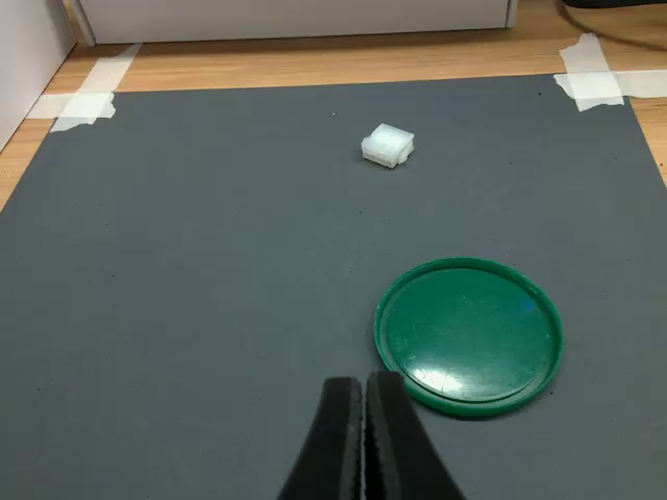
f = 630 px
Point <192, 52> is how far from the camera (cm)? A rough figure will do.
51 centimetres
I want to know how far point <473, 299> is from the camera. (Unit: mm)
313 millimetres
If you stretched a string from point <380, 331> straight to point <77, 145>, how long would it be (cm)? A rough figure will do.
26 centimetres
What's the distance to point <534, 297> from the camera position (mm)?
309 millimetres
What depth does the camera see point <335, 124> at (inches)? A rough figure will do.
17 inches
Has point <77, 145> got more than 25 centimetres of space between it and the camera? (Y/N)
Y
